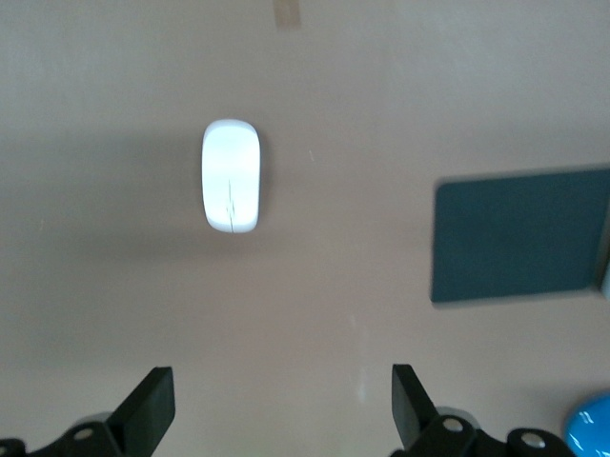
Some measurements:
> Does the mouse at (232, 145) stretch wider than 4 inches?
No.
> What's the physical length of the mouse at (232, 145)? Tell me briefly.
Roughly 4.8 inches.
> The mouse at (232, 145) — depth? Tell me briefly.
Estimated at 14.6 inches.
